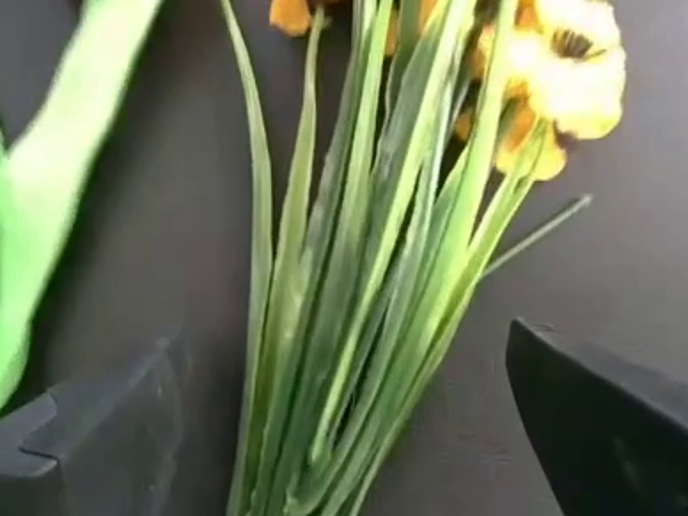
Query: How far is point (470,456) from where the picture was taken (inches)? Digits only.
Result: 5.1
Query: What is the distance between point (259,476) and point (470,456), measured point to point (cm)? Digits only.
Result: 4.7
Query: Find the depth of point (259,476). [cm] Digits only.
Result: 11.8
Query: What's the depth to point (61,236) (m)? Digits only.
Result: 0.115
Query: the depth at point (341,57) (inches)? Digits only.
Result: 5.4
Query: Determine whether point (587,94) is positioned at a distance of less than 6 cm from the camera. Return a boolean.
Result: False
